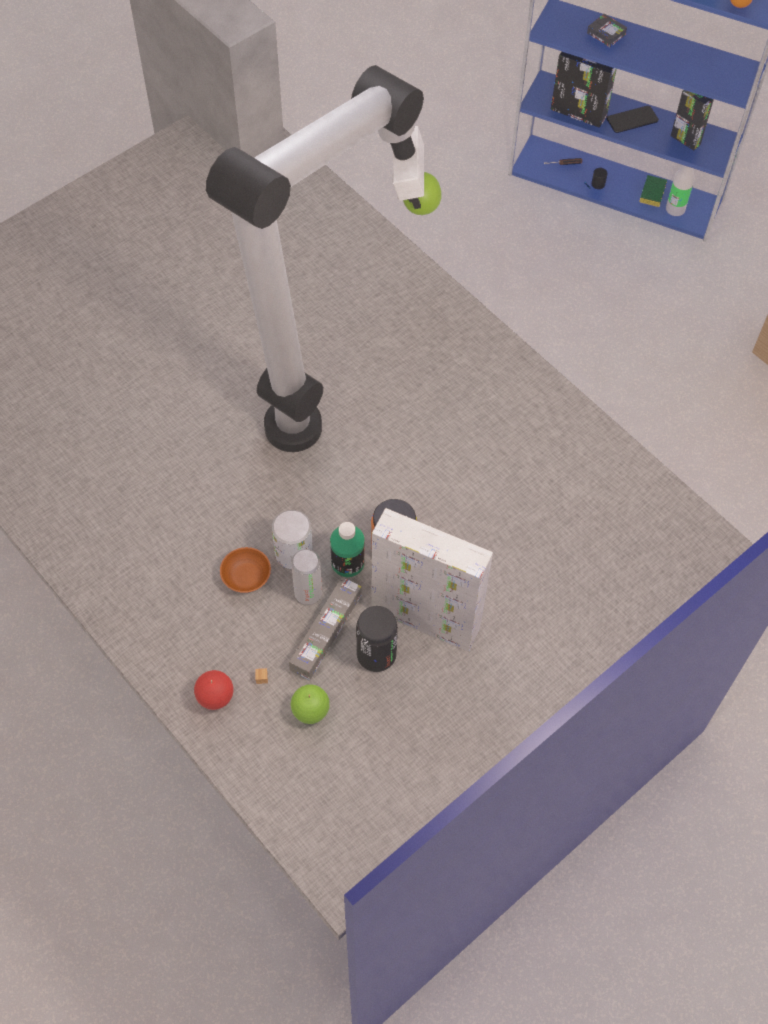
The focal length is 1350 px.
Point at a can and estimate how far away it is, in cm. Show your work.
Location: (290, 535)
Edge pixels: (273, 541), (311, 537)
Size in the image = sqrt((311 - 273)^2 + (541 - 537)^2) = 38 px
Actual size ≈ 7.1 cm
Depth = focal length * actual size / size in the image = 1350 * 7.1 / 38 = 252.2 cm
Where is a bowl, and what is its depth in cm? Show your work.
Location: (245, 569)
Edge pixels: (220, 570), (270, 570)
Size in the image = 270 - 220 = 50 px
Actual size ≈ 9.6 cm
Depth = focal length * actual size / size in the image = 1350 * 9.6 / 50 = 259.2 cm
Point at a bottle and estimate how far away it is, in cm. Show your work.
Location: (347, 550)
Edge pixels: (331, 549), (364, 549)
Size in the image = 364 - 331 = 33 px
Actual size ≈ 6.2 cm
Depth = focal length * actual size / size in the image = 1350 * 6.2 / 33 = 253.6 cm
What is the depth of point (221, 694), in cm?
241.8
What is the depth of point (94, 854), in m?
3.180
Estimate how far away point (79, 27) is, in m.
4.582
